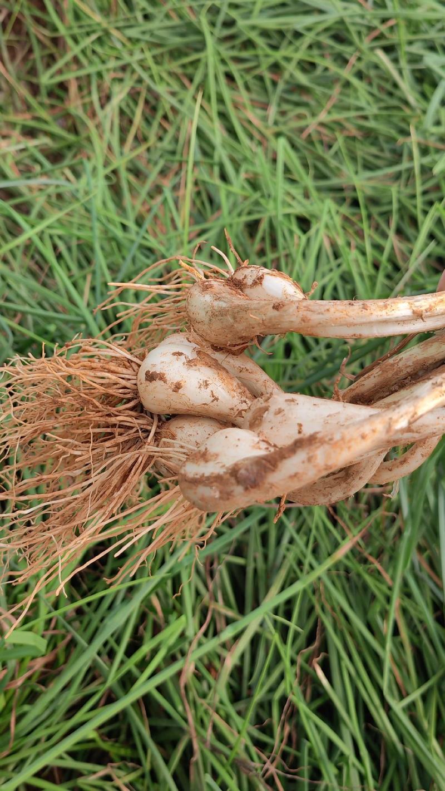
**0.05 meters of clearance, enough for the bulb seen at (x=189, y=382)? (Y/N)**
Y

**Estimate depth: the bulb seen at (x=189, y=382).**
0.226 meters

